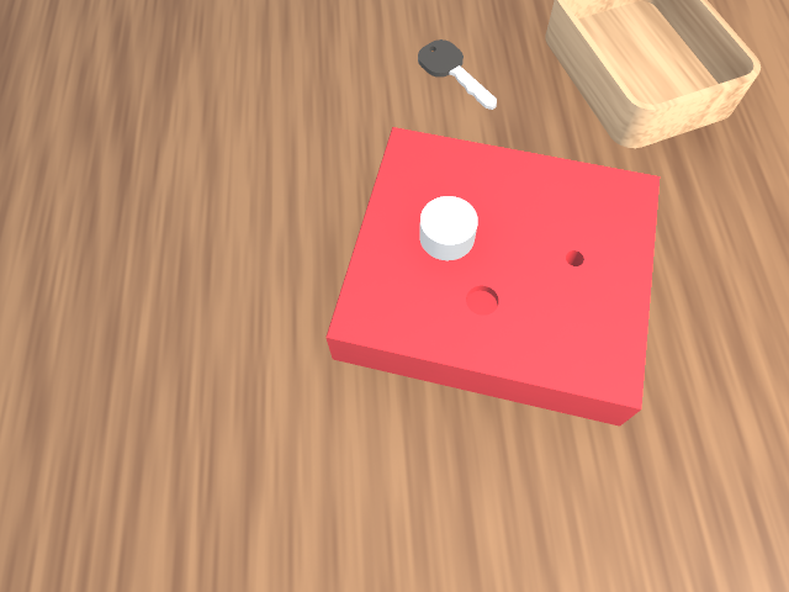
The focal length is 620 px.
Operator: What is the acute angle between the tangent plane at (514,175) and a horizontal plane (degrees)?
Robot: 0
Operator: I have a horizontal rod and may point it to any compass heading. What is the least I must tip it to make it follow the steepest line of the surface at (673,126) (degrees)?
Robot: 90
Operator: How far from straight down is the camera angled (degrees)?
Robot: 26
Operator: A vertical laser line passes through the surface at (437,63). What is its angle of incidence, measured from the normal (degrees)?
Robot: 0
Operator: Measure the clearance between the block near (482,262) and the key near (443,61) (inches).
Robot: 1.7
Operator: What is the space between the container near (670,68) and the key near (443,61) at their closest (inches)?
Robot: 1.8
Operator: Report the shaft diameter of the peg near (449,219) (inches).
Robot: 0.9
